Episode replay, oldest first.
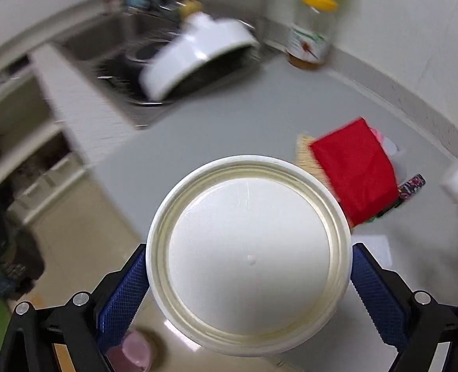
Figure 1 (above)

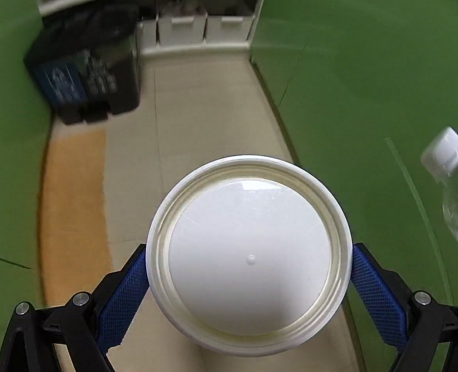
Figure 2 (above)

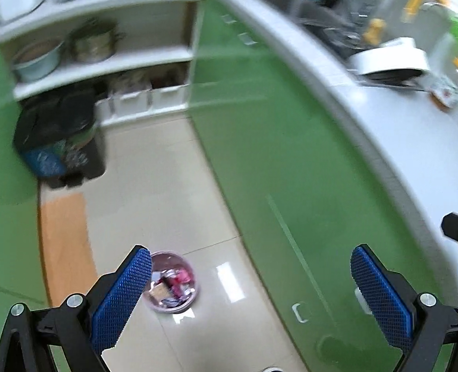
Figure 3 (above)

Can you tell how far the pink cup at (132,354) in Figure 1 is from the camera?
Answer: Close to 745 mm.
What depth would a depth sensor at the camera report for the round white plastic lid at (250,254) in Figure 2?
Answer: The camera is 111 mm from the round white plastic lid at (250,254) in Figure 2.
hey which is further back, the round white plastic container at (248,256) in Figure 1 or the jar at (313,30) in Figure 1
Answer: It would be the jar.
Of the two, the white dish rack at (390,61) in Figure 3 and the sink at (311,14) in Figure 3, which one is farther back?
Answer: the sink
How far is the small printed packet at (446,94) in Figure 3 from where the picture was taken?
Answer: Around 446 mm.
